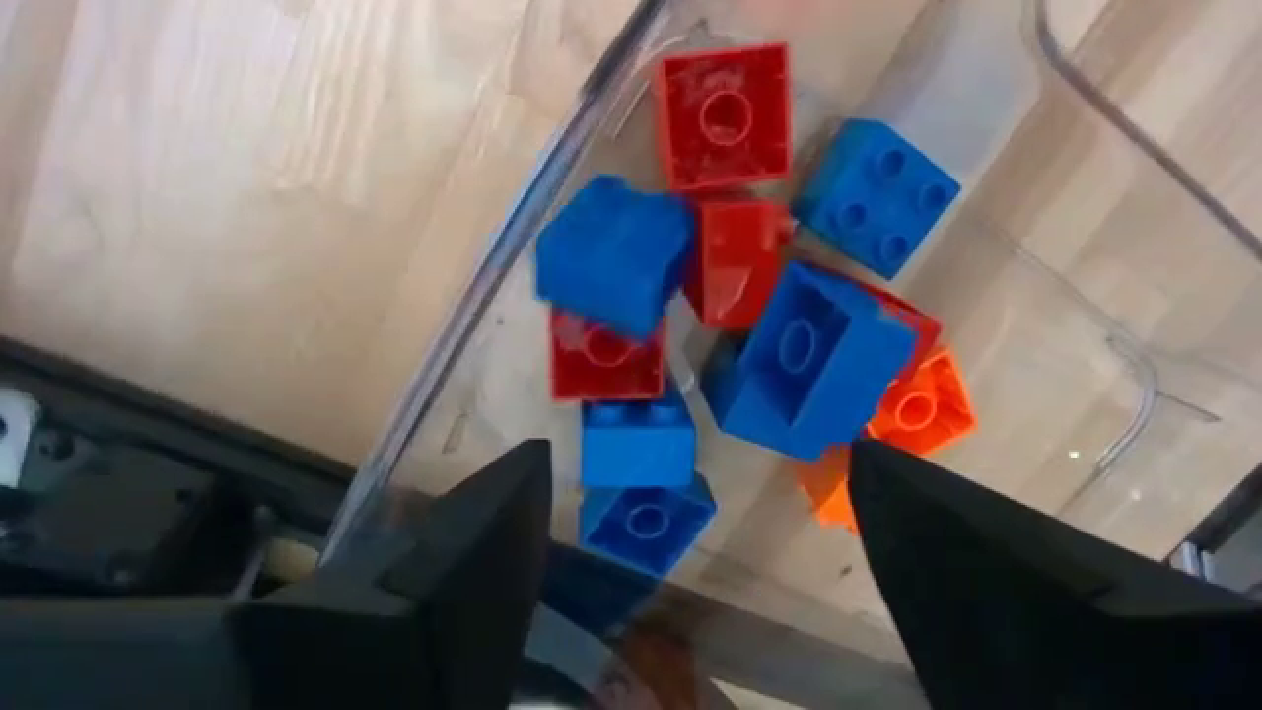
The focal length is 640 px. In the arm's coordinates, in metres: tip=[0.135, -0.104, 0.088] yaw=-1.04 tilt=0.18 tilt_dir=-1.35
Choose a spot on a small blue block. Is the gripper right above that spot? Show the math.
Small blue block: at (874, 200)
Spot straight below the gripper: (634, 339)
Error right in the picture ≈ 0.067 m
Error up in the picture ≈ 0.033 m
Picture right, in the arm's axes = (cos(yaw), sin(yaw)) = (cos(-1.04), sin(-1.04)) = (0.506, -0.862)
Picture up, in the arm's axes = (-sin(yaw), cos(yaw)) = (0.862, 0.506)
Move = error right * picture right + error up * picture up = 0.067 * (0.506, -0.862) + 0.033 * (0.862, 0.506) = (0.062, -0.041) m
Target = tip + move = (0.135, -0.104) + (0.062, -0.041) = (0.197, -0.145) m
Length of the move = sqrt(0.062^2 + (-0.041)^2) = 0.074 m
Lined up (within 0.02 m)? 0.074 >= 0.02, so no
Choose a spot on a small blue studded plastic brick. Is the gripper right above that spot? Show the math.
Small blue studded plastic brick: at (795, 391)
Spot straight below the gripper: (634, 339)
Error right in the picture ≈ 0.036 m
Error up in the picture ≈ -0.008 m
Picture right, in the arm's axes = (cos(yaw), sin(yaw)) = (cos(-1.04), sin(-1.04)) = (0.506, -0.862)
Picture up, in the arm's axes = (-sin(yaw), cos(yaw)) = (0.862, 0.506)
Move = error right * picture right + error up * picture up = 0.036 * (0.506, -0.862) + (-0.008) * (0.862, 0.506) = (0.011, -0.035) m
Target = tip + move = (0.135, -0.104) + (0.011, -0.035) = (0.146, -0.139) m
Length of the move = sqrt(0.011^2 + (-0.035)^2) = 0.037 m
Lined up (within 0.02 m)? 0.037 >= 0.02, so no
